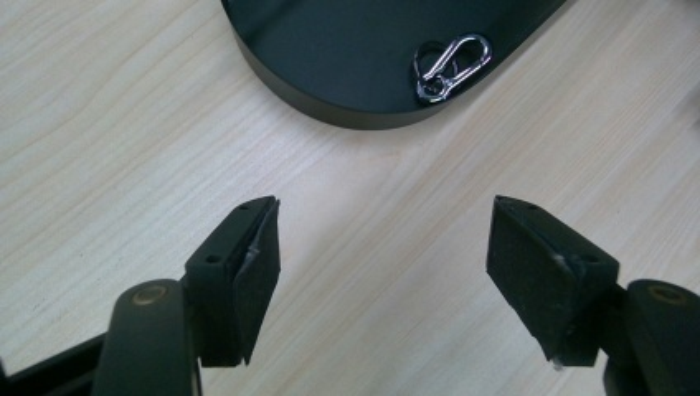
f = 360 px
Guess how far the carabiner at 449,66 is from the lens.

About 0.202m.

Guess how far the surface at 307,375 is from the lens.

About 0.179m.

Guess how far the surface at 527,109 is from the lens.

About 0.207m.

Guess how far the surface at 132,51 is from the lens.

About 0.182m.

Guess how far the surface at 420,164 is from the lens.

About 0.196m.

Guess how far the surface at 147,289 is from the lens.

About 0.068m.

